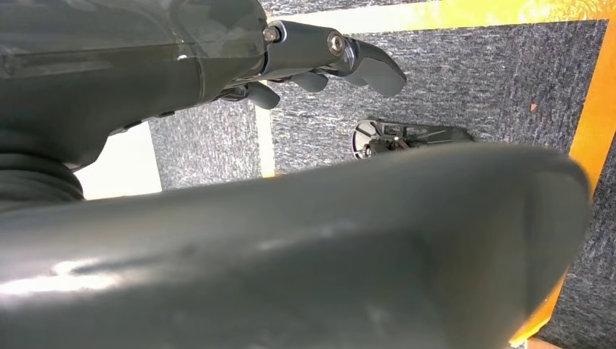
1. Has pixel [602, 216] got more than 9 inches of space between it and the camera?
Yes
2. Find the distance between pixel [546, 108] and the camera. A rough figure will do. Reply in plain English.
Roughly 20 inches.
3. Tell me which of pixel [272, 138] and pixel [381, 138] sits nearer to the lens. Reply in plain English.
Pixel [381, 138] is nearer the lens.
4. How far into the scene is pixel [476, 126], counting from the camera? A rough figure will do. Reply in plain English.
Roughly 22 inches.
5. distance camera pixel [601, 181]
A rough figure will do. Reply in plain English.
Approximately 19 inches.
